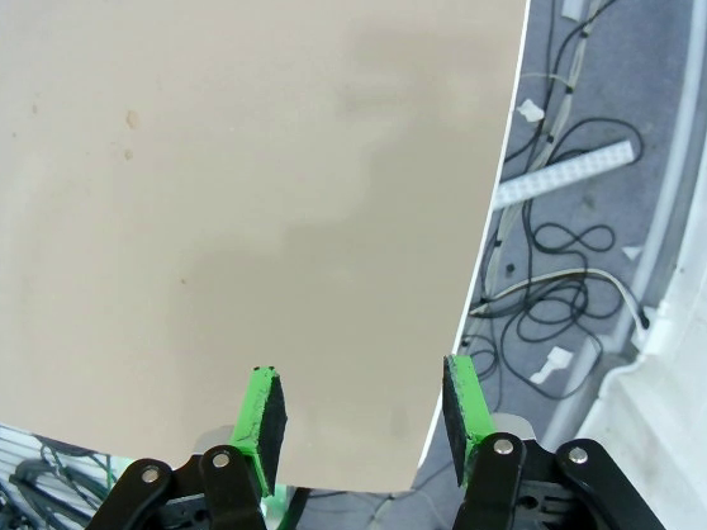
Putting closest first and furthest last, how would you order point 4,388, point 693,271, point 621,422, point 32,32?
point 32,32
point 4,388
point 693,271
point 621,422

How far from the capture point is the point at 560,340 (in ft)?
4.28

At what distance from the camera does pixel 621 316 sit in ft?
4.23

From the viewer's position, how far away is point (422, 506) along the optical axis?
1260 mm

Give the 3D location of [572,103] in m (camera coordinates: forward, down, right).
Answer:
(1.076, -0.435, 0.579)

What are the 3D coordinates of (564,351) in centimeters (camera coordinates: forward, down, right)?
(132.4, 26.9, 66.5)

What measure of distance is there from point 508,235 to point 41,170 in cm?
110.6

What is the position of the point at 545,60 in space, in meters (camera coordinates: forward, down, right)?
(1.050, -0.541, 0.500)

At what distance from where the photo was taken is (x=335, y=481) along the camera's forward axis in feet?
1.23

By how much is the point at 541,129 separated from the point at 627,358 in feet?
2.75

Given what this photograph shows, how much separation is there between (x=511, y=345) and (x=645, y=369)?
43.0cm

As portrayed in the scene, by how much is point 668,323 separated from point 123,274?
1346 millimetres

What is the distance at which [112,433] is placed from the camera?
1.130 feet

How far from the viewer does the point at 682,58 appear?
3.340 ft

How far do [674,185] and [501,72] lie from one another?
1.27 metres

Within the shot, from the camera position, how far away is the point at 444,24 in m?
0.24

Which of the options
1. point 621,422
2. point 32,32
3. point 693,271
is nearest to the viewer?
point 32,32

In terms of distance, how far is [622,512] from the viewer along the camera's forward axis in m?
0.08

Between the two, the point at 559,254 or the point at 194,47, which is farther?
the point at 559,254

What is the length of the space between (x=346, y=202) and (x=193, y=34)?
0.14 m

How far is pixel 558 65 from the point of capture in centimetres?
105.4

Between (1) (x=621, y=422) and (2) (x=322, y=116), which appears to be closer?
(2) (x=322, y=116)

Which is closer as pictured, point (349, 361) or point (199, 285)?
point (199, 285)
